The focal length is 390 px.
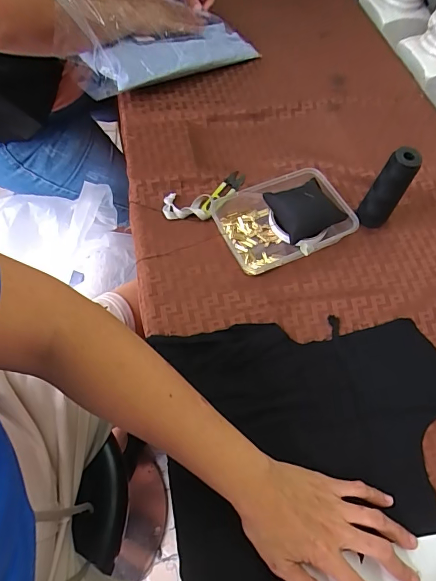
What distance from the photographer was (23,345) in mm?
279

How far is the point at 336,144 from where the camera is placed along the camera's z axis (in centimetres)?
62.6

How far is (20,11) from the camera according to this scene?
53.7 centimetres

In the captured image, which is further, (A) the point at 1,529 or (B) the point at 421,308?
(B) the point at 421,308

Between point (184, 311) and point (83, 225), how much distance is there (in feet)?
1.254

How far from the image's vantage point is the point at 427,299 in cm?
50.4

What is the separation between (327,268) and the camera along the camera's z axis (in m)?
0.517

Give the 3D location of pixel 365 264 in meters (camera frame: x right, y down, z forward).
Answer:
(0.197, -0.035, 0.524)

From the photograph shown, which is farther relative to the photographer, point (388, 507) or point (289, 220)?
point (289, 220)

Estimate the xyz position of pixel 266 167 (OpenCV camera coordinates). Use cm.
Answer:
(7.4, -18.8, 59.9)

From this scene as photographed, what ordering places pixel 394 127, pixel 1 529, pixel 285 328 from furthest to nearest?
pixel 394 127, pixel 285 328, pixel 1 529

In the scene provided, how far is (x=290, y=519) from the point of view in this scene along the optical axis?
346mm

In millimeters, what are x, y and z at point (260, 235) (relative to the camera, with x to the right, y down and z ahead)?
(58, -75, 533)

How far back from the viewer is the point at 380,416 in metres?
0.431

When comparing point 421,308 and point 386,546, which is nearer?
point 386,546

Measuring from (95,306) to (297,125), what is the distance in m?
0.487

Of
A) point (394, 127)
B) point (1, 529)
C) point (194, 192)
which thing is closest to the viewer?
point (1, 529)

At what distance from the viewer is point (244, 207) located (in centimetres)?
56.3

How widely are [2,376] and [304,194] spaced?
1.432 ft

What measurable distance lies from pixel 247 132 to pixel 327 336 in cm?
35.4

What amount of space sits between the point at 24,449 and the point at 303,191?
0.460 meters

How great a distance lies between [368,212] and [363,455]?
12.48 inches

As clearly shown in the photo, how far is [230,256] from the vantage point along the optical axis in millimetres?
511
